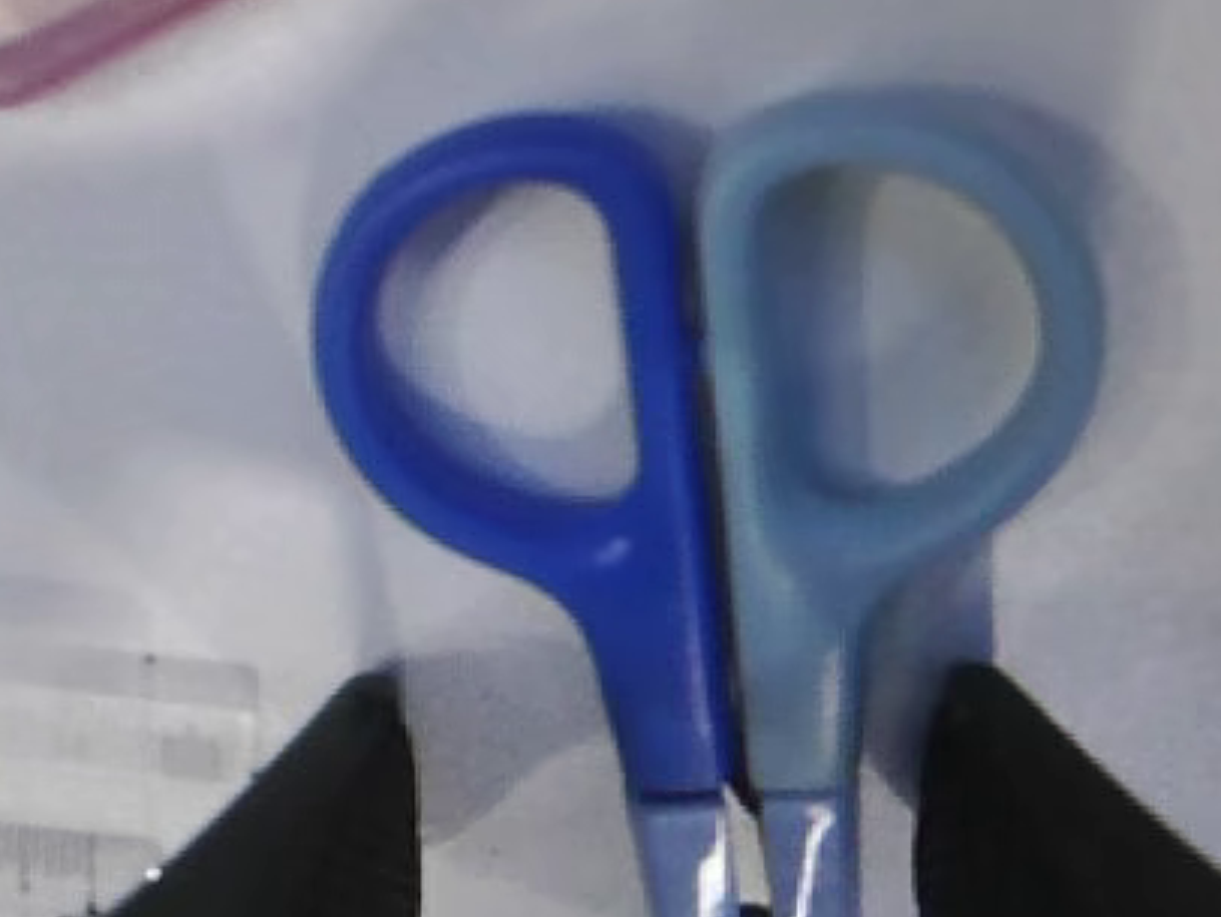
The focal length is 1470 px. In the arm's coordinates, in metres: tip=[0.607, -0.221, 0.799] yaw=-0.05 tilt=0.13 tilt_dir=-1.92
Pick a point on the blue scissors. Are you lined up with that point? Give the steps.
Blue scissors: at (714, 521)
Going straight down, the gripper lands at: (660, 712)
Error right in the picture ≈ 0.004 m
Error up in the picture ≈ 0.021 m
Picture right, in the arm's axes = (cos(yaw), sin(yaw)) = (cos(-0.05), sin(-0.05)) = (0.999, -0.050)
Picture up, in the arm's axes = (-sin(yaw), cos(yaw)) = (0.050, 0.999)
Move = error right × picture right + error up × picture up = 0.004 × (0.999, -0.050) + 0.021 × (0.050, 0.999) = (0.005, 0.021) m
Target = tip + move = (0.607, -0.221) + (0.005, 0.021) = (0.612, -0.200) m
Length of the move = √(0.005² + 0.021²) = 0.022 m
Lined up (within 0.02 m)? 0.022 ≥ 0.02, so no
